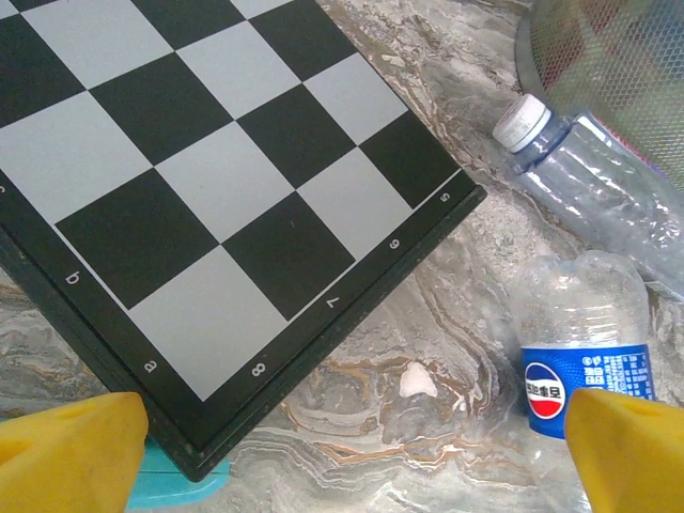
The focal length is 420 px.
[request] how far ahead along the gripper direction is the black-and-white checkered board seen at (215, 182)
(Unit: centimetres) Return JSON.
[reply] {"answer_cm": 9.4}
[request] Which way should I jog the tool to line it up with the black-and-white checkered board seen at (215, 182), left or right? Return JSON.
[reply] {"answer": "left"}
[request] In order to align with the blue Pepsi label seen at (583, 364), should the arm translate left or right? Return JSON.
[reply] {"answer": "right"}
